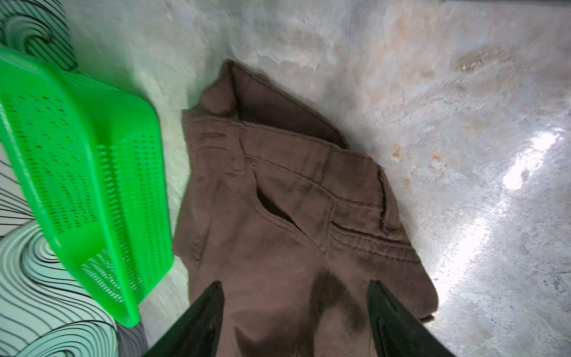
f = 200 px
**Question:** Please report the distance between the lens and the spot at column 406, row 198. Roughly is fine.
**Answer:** about 17 centimetres

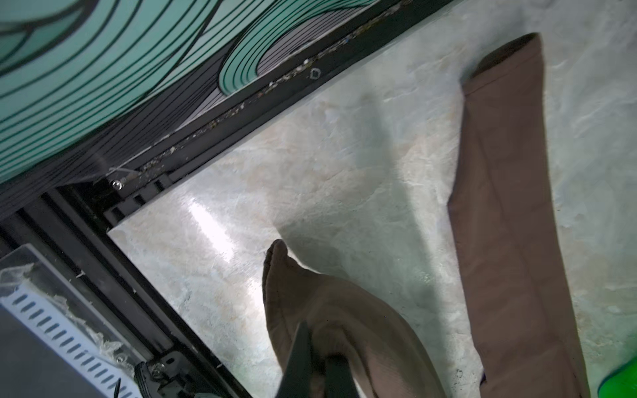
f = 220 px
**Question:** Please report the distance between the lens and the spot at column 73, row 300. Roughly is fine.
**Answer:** about 26 centimetres

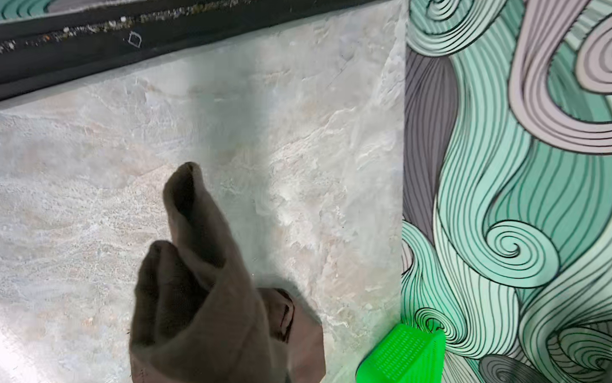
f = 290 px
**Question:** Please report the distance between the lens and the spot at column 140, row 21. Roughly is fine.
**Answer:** about 28 centimetres

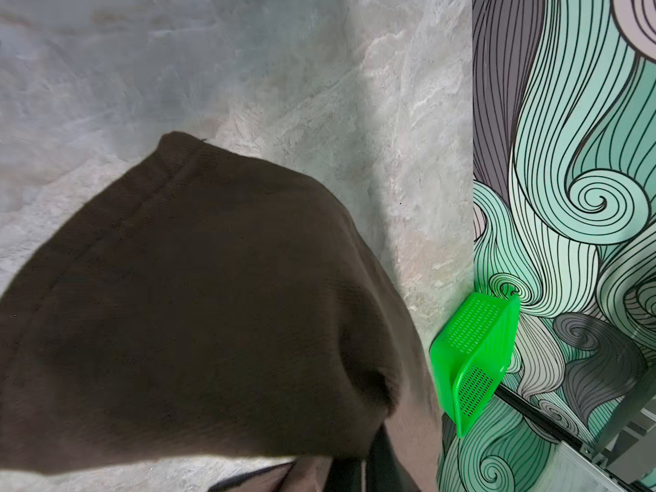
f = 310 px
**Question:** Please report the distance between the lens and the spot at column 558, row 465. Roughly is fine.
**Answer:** about 75 centimetres

